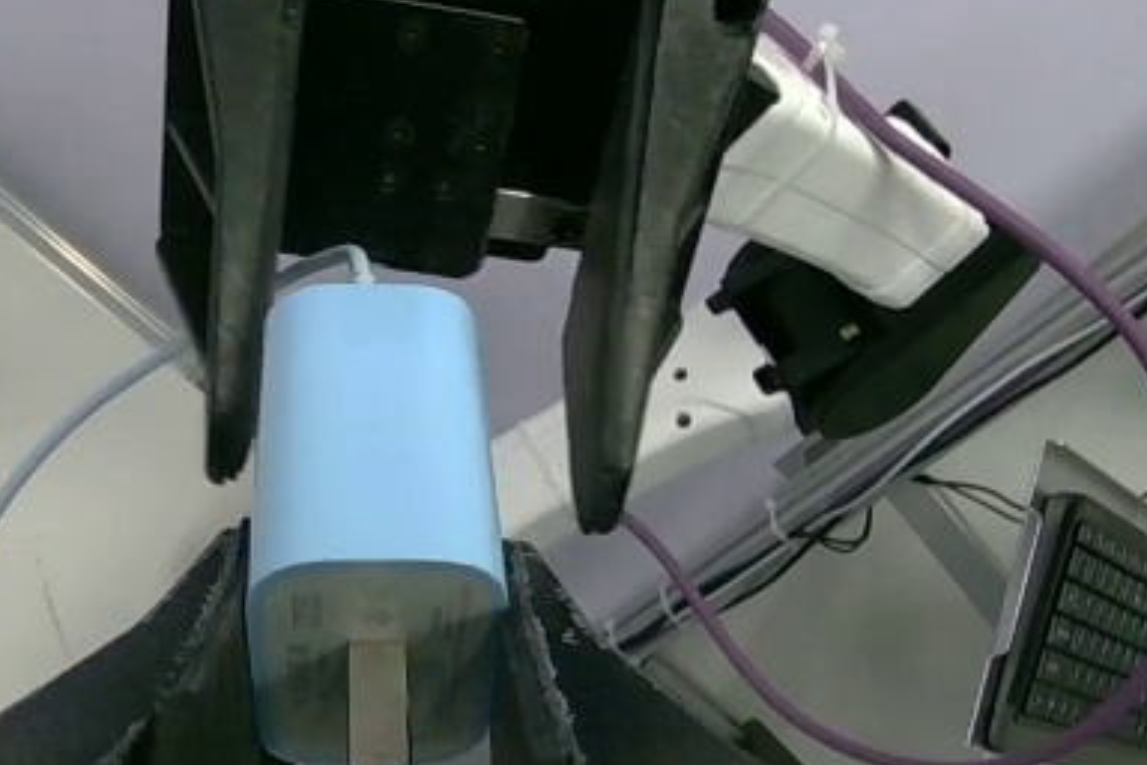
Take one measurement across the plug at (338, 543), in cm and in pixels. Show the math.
True span ≈ 2.5 cm
Edges: (252, 543), (500, 543)
Apparent span = 500 − 252 = 248 px
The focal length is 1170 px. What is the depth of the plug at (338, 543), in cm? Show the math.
Depth = focal length × true span / apparent span = 1170 × 2.5 / 248 = 11.8 cm
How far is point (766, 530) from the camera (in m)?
0.847
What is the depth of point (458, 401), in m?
0.129
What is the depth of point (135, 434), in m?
0.730
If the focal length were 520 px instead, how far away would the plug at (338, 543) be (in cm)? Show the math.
Depth = focal length × true span / apparent span = 520 × 2.5 / 248 = 5.2 cm
